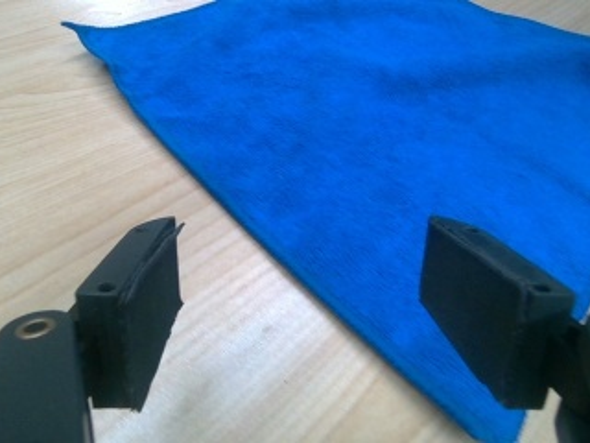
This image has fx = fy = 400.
What distance is there between point (x=310, y=362) and point (x=222, y=233)?
A) 4cm
B) 7cm
C) 3cm
D) 10cm
B)

Work out whether point (x=524, y=307) or point (x=323, y=338) is the more distant one.
A) point (x=524, y=307)
B) point (x=323, y=338)
B)

Between point (x=524, y=307) and point (x=106, y=52), how far is it?
A) 25cm
B) 41cm
A)

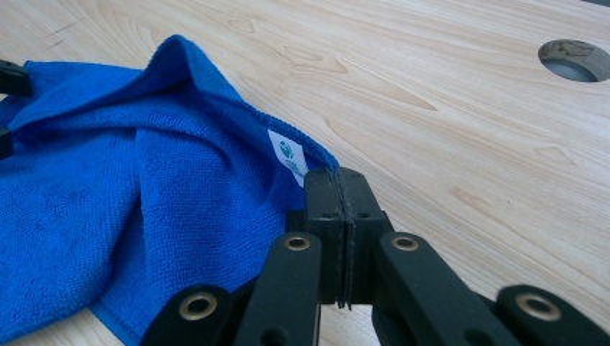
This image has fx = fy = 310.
What distance is there between point (x=327, y=254) and point (x=498, y=92)?
A) 8cm
B) 13cm
C) 21cm
D) 34cm
C)

Work out whether point (x=386, y=203) or point (x=406, y=323) is the more distant one.
A) point (x=406, y=323)
B) point (x=386, y=203)
B)

Between point (x=386, y=203) and point (x=406, y=323), how far is it?
A) 23cm
B) 6cm
C) 12cm
D) 46cm
C)

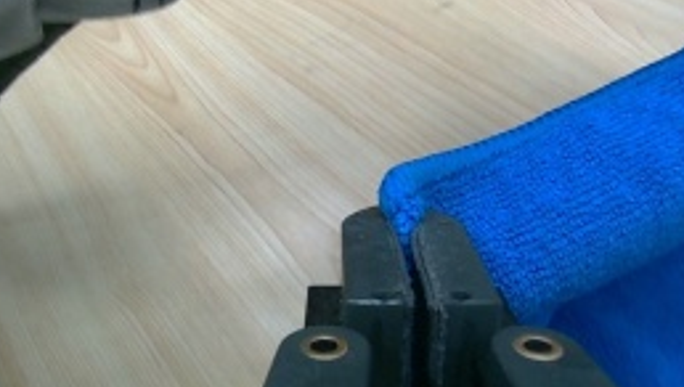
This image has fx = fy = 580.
What distance is there between point (x=17, y=266) and point (x=666, y=332)?
A) 11cm
B) 26cm
C) 17cm
D) 7cm
B)

Work out whether point (x=478, y=269) or point (x=666, y=332) is the more distant one.
A) point (x=478, y=269)
B) point (x=666, y=332)
B)

Between point (x=478, y=269) and point (x=324, y=107), how far is it?
A) 23cm
B) 13cm
C) 40cm
A)

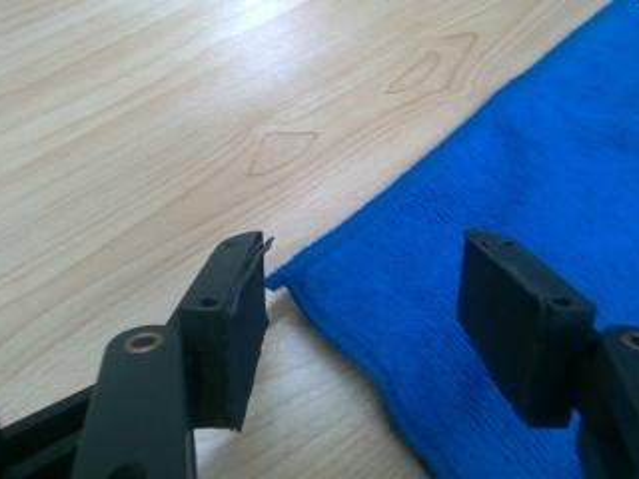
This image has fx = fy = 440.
What distance is there between point (x=34, y=454) and point (x=526, y=56)?
A) 14cm
B) 22cm
B)

Between point (x=592, y=202) and point (x=354, y=274), how far is it?
A) 17cm
B) 9cm
B)

